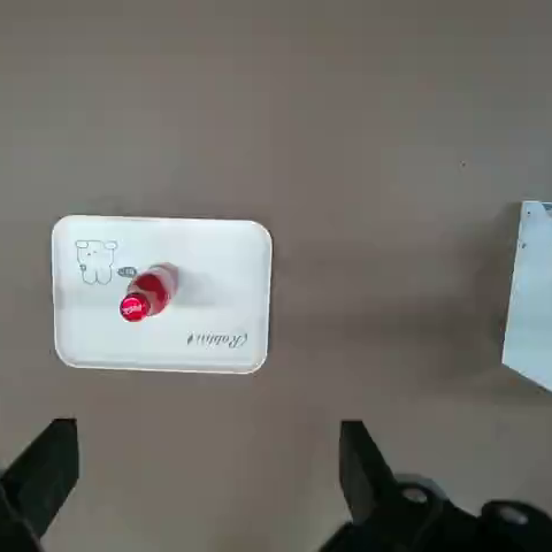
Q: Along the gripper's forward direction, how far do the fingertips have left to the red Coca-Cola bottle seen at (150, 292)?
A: 0.337 m
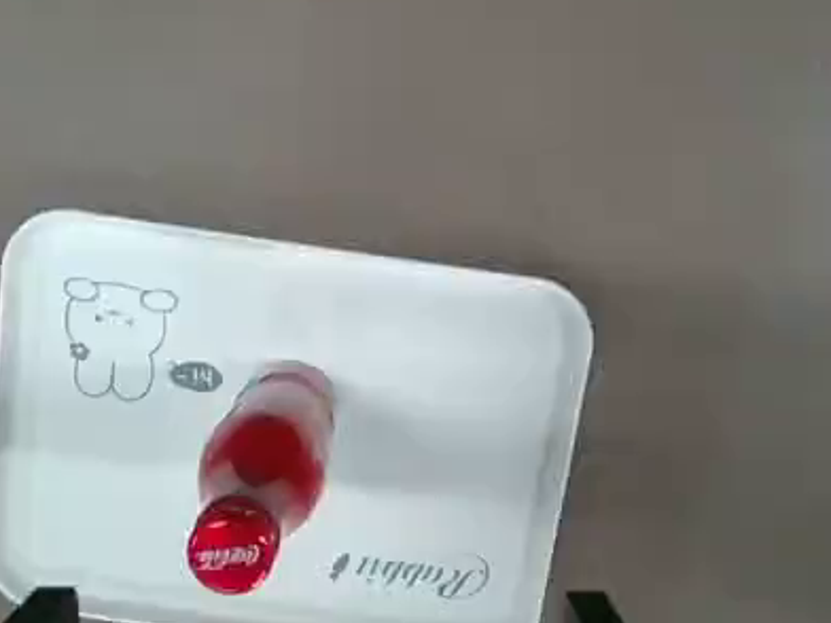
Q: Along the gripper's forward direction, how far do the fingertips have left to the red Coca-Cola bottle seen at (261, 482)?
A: 0.134 m
